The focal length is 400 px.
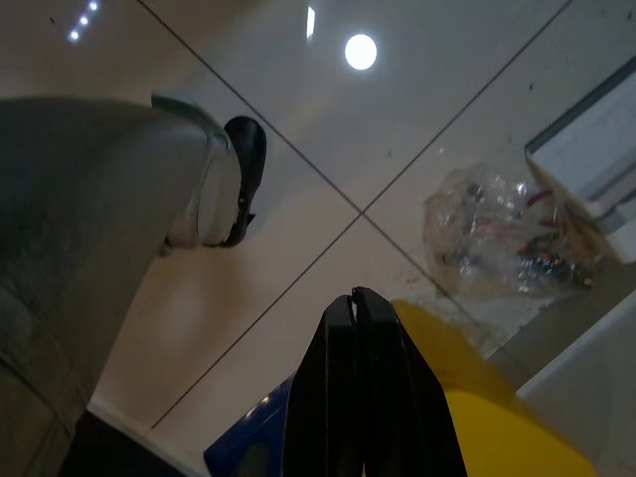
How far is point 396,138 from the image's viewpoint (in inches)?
24.35

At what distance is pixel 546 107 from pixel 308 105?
364 millimetres

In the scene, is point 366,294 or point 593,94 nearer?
point 366,294

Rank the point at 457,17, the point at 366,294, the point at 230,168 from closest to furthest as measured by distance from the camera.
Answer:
the point at 366,294
the point at 230,168
the point at 457,17

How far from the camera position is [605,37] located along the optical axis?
596mm

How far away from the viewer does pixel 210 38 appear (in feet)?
1.85

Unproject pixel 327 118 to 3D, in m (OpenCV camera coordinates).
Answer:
(0.015, -0.174, 0.608)

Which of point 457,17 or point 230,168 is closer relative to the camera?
point 230,168

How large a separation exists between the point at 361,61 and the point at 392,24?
0.218 feet

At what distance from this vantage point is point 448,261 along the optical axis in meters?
0.63

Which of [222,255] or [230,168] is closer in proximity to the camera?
[230,168]

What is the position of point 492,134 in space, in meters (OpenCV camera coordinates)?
(0.270, -0.153, 0.617)

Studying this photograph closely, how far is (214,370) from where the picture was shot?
704 millimetres

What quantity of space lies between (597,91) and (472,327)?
1.381ft

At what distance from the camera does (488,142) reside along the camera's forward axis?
0.62 meters

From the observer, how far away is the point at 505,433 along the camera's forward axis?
0.43m

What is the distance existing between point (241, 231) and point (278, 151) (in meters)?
0.14

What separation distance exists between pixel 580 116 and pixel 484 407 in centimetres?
46.2

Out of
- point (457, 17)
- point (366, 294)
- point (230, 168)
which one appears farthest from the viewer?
point (457, 17)

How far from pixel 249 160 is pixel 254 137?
35 millimetres

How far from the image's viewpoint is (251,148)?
1.918ft

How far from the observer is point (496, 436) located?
431mm

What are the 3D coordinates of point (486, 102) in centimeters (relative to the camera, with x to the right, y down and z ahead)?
(25.7, -19.9, 60.8)
